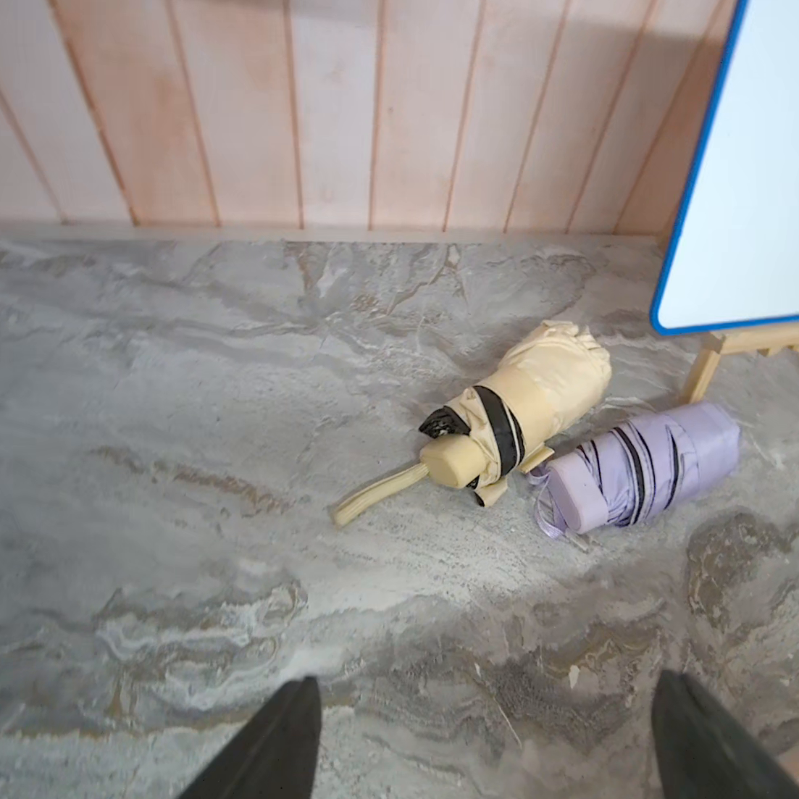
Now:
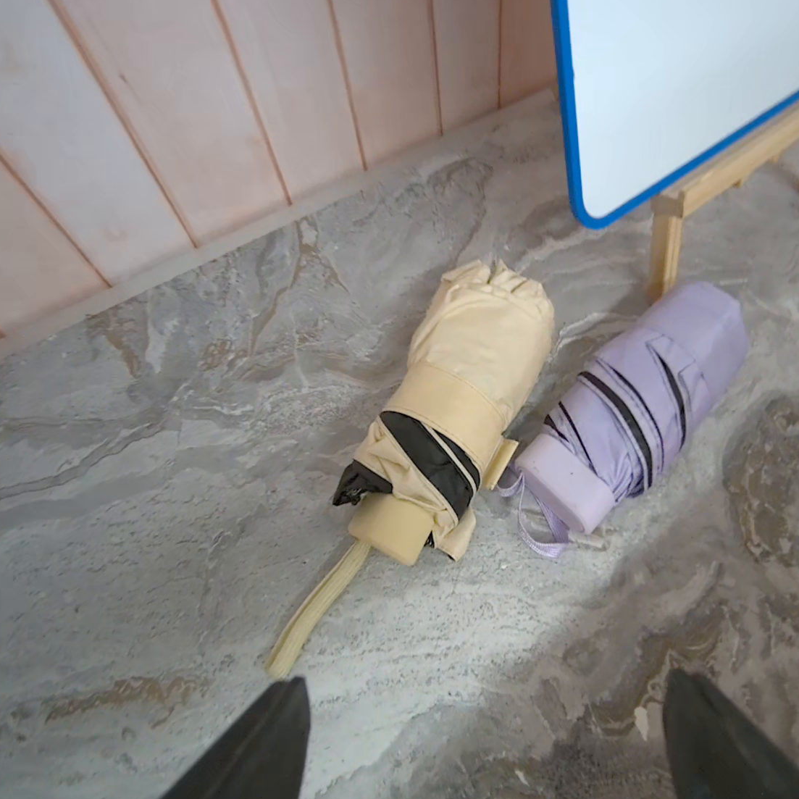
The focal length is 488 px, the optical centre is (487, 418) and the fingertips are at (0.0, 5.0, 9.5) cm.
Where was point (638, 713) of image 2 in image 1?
[573, 669]
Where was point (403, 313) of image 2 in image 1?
[500, 336]
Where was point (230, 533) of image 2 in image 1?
[335, 420]
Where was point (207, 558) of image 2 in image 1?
[314, 428]
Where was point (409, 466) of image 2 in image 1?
[486, 422]
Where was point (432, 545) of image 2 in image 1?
[473, 487]
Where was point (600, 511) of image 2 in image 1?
[596, 519]
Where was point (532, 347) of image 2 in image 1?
[589, 391]
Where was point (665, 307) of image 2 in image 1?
[687, 409]
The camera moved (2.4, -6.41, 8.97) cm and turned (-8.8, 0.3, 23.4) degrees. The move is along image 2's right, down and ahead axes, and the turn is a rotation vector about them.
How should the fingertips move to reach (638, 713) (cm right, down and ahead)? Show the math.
Match in image 1: (573, 669)
Lens distortion: small
With the camera's turn undone = (573, 669) rotated by (8.8, -0.3, -23.4) degrees = (638, 532)
Disparity in y = 532 - 713 = -181 px
Pixels from centre = 532 - 418 = 114 px
Depth = (focal length * move down - pixels from centre * move ahead) / disparity = (488 * (-6.41) - 114 * 8.97) / (-181) = (-3128.08 - 1022.58) / (-181) = -4150.66 / (-181) = 22.9 cm
Right of the camera ~ 7.1 cm
Down from the camera ~ 12.9 cm
Offset = (right, down, depth) - fingertips = (7.1, 12.9, 22.9) - (0.0, 5.0, 9.5) = (7.1, 7.9, 13.4) cm
Between the fingers? no
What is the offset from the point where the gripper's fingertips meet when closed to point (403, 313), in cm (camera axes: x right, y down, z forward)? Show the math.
Match in image 1: (500, 336)
Lens distortion: small
With the camera's turn undone = (500, 336) rotated by (8.8, -0.3, -23.4) degrees = (448, 261)
Disparity in y = 261 - 313 = -52 px
Pixels from centre = 261 - 418 = -157 px
Depth = (focal length * move down - pixels from centre * move ahead) / disparity = (488 * (-6.41) - (-157) * 8.97) / (-52) = (-3128.08 - (-1408.29)) / (-52) = -1719.79 / (-52) = 33.1 cm
Right of the camera ~ -5.7 cm
Down from the camera ~ -6.7 cm
Offset = (right, down, depth) - fingertips = (-5.7, -6.7, 33.1) - (0.0, 5.0, 9.5) = (-5.7, -11.7, 23.6) cm
Between the fingers? no
